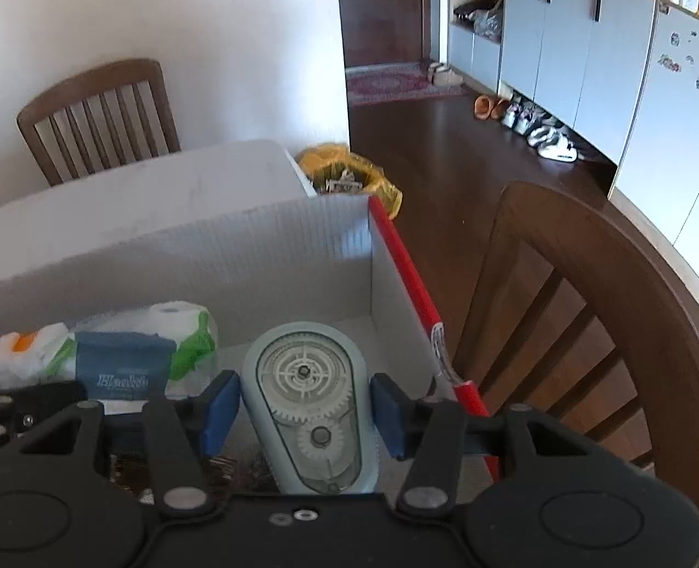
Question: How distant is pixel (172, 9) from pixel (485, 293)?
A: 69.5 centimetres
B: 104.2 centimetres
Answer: B

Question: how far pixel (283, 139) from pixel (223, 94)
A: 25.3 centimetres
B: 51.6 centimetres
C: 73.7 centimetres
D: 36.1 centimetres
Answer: A

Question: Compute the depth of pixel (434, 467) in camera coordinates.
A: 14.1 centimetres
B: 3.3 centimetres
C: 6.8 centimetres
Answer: C

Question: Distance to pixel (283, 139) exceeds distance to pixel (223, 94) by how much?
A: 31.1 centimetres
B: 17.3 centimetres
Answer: B

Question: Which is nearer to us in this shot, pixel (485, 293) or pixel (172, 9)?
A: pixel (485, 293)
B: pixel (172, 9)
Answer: A

